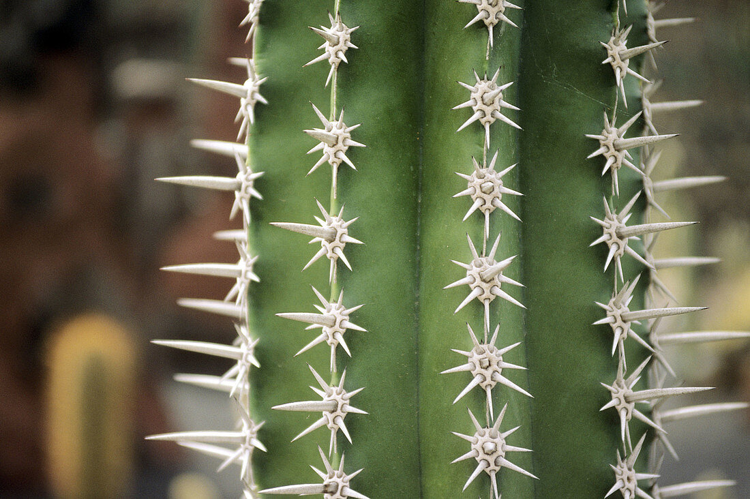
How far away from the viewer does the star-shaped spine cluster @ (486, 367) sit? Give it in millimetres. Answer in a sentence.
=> The scene depth at the star-shaped spine cluster @ (486, 367) is 280 mm.
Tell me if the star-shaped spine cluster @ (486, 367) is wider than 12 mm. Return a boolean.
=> True
